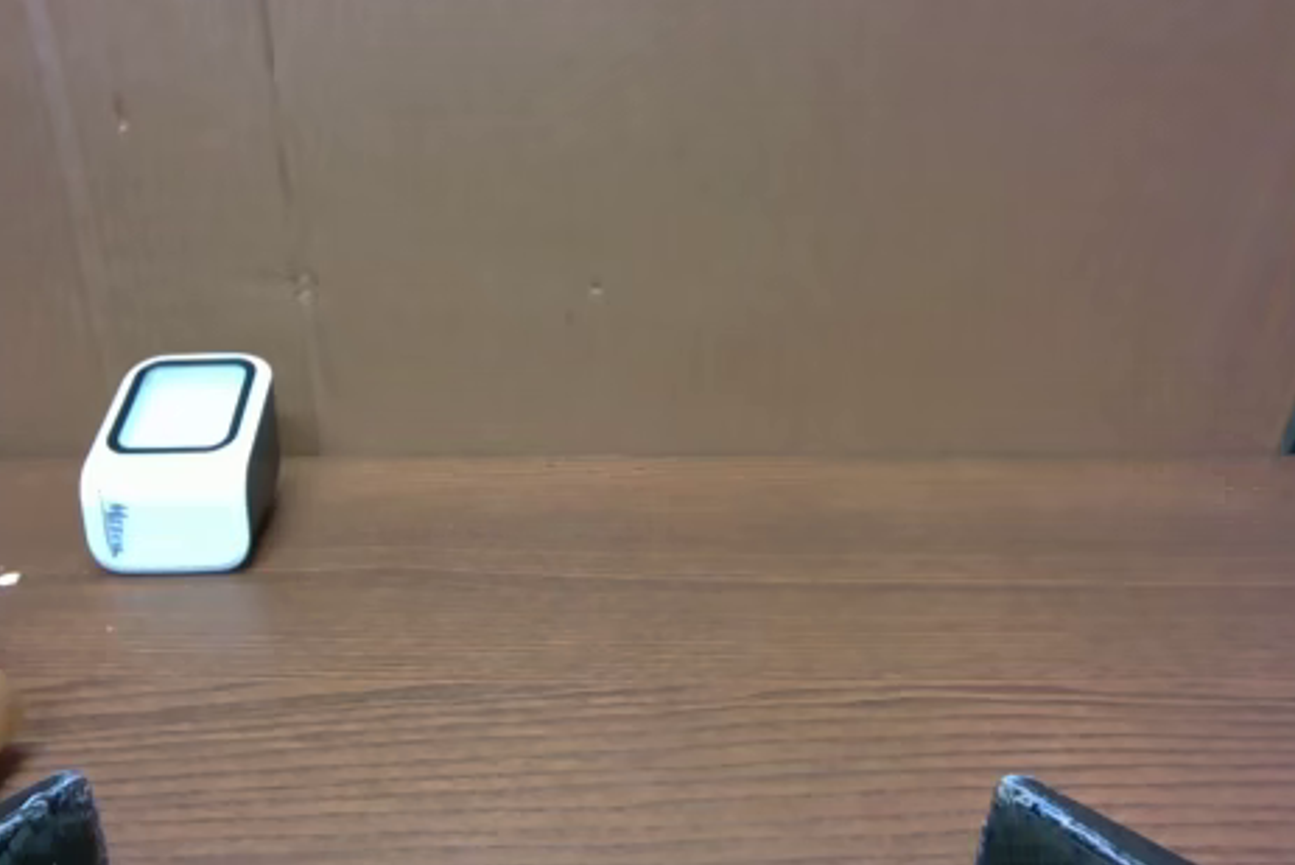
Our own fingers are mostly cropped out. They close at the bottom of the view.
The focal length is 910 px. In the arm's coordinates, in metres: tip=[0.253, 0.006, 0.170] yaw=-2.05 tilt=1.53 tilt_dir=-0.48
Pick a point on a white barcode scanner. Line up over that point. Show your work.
White barcode scanner: at (185, 454)
Spot straight below the gripper: below the image
Gap right in the image ~ -0.193 m
Gap up in the image ~ 0.379 m
Image right, in the arm's axes = (cos(yaw), sin(yaw)) = (cos(-2.05), sin(-2.05)) = (-0.461, -0.887)
Image up, in the arm's axes = (-sin(yaw), cos(yaw)) = (0.887, -0.461)
Move = gap right * image right + gap up * image up = -0.193 * (-0.461, -0.887) + 0.379 * (0.887, -0.461) = (0.425, -0.004) m
Target = tip + move = (0.253, 0.006) + (0.425, -0.004) = (0.678, 0.002) m
Distance to move = sqrt(0.425**2 + (-0.004)**2) = 0.425 m
Lined up already (within 0.02 m)? 0.425 >= 0.02, so no
